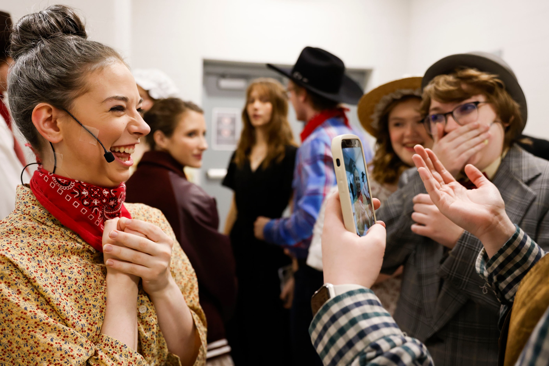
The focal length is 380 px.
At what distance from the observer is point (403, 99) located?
1514 millimetres

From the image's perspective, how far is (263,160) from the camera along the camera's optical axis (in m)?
2.54

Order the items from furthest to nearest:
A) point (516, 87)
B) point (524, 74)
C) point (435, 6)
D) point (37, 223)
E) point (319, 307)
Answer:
point (435, 6)
point (524, 74)
point (516, 87)
point (37, 223)
point (319, 307)

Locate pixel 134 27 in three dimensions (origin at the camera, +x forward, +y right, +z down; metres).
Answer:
(3.36, -1.24, -1.38)

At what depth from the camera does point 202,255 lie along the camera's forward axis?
1585 millimetres

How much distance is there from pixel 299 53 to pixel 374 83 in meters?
0.85

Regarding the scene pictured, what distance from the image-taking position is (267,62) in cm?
366

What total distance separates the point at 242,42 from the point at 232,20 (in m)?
0.22

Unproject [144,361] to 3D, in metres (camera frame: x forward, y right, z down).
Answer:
(0.80, -0.27, 0.38)

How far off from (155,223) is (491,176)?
39.0 inches

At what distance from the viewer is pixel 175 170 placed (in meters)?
1.68

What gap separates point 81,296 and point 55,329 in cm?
9

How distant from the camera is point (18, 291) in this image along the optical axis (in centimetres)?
69

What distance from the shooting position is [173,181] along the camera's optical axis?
5.19 ft

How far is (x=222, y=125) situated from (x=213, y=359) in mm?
2471

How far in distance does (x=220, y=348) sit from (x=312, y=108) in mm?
1373

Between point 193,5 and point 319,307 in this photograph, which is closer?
point 319,307

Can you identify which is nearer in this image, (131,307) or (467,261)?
(131,307)

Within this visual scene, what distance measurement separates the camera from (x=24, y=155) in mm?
1594

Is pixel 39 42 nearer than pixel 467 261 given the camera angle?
Yes

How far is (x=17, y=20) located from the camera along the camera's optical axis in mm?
945

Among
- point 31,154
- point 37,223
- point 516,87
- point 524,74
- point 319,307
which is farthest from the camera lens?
point 524,74

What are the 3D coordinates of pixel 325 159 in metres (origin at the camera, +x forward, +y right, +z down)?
(2.01, 0.27, -0.13)
